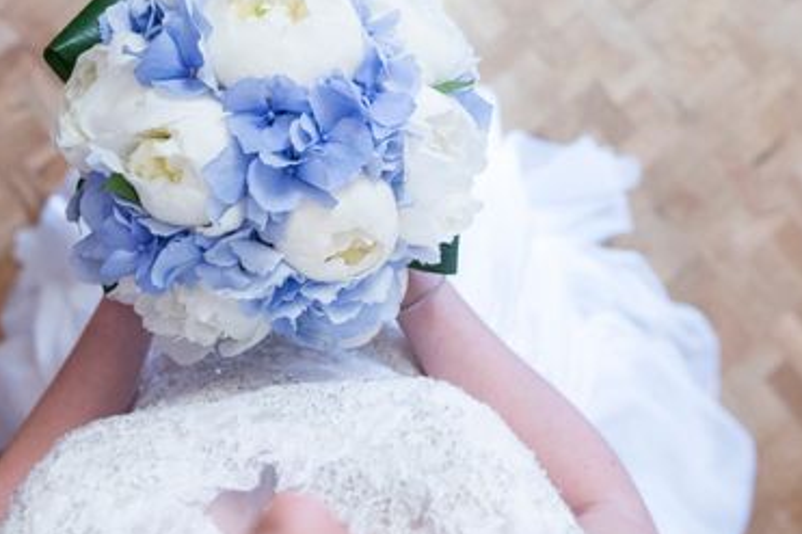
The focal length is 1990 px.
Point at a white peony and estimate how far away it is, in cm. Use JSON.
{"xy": [143, 135], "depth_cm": 100.2}
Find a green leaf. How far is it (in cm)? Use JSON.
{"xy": [87, 24], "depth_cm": 118.8}
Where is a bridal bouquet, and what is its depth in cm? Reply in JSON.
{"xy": [266, 135], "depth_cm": 99.1}
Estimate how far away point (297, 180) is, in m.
1.00
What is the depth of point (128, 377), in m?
1.24
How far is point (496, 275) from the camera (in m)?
1.41
